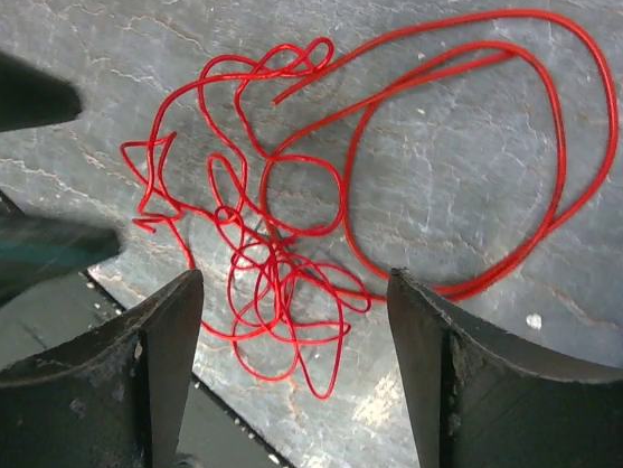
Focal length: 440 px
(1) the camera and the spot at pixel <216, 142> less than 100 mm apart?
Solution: No.
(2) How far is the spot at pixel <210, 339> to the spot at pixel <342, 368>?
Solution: 8.0 cm or so.
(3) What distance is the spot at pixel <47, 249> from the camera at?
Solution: It's 11.3 cm away.
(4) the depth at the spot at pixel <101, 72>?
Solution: 26.1 cm or so.
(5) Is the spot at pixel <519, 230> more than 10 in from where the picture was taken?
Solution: No.
